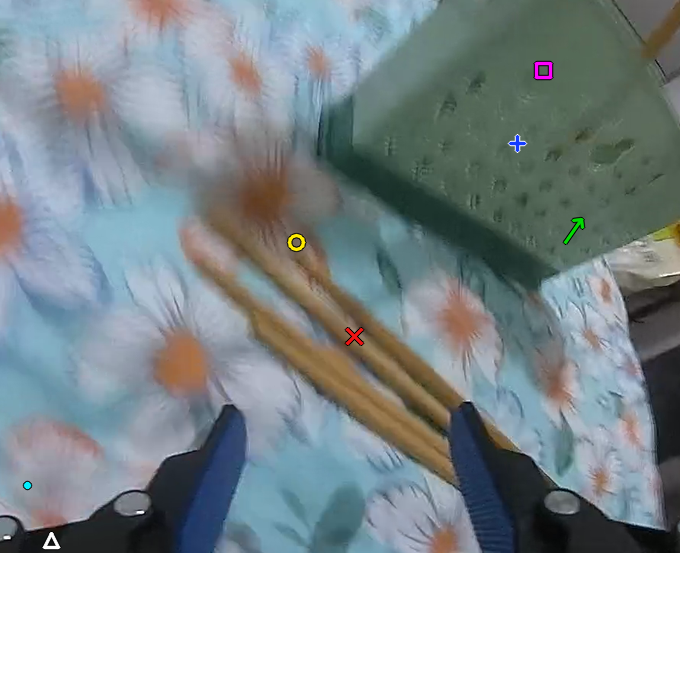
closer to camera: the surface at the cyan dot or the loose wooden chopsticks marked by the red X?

surface at the cyan dot

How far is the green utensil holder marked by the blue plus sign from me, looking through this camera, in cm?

18.9

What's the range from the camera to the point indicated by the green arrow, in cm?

23.4

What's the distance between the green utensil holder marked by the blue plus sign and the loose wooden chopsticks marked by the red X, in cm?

11.1

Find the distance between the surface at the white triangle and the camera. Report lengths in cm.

6.5

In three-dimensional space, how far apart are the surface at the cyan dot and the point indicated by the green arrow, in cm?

26.8

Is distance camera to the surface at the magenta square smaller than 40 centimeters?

Yep.

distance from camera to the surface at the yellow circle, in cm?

17.0

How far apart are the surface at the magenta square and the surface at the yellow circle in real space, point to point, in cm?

11.5

